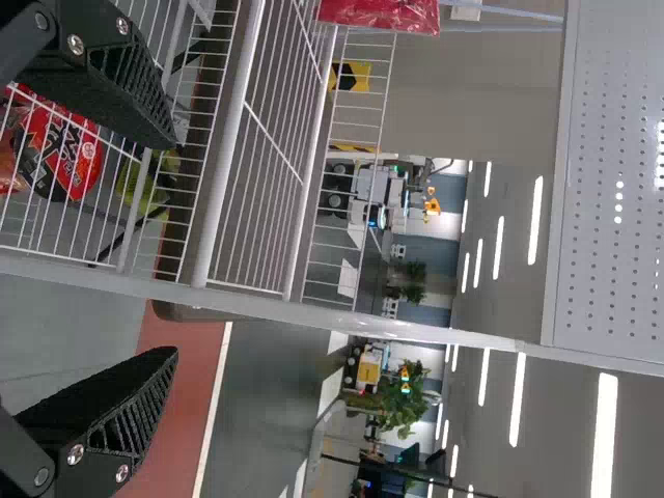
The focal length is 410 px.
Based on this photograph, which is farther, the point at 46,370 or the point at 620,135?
the point at 46,370

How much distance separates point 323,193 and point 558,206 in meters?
4.398

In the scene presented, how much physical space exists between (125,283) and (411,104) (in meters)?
1.742

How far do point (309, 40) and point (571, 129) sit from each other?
1.242ft

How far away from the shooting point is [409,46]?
5.680 feet

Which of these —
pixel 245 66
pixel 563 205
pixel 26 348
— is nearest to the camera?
pixel 245 66

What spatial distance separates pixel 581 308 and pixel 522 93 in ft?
4.568

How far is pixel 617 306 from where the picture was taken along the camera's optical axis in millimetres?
516

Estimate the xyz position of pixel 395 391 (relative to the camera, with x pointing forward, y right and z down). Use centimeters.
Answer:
(835.0, 121.0, 297.8)

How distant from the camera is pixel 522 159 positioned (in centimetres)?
226.5

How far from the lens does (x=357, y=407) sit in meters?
8.031

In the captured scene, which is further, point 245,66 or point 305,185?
point 305,185

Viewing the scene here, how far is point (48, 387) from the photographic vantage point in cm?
140.6

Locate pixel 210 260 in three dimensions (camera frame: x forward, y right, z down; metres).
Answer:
(0.342, -0.106, 0.012)

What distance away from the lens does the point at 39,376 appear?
137.0 cm

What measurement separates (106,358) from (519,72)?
2.030 m

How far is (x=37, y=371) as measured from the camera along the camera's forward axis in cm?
135.9

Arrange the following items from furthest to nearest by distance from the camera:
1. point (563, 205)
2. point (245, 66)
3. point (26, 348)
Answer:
point (26, 348) → point (563, 205) → point (245, 66)

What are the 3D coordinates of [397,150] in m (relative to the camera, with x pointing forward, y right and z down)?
(2.427, 0.363, -0.569)

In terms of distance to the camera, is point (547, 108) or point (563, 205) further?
point (547, 108)

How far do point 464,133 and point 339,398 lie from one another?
6.798 m

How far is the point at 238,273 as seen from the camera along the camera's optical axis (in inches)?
16.82

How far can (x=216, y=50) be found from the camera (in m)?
0.683
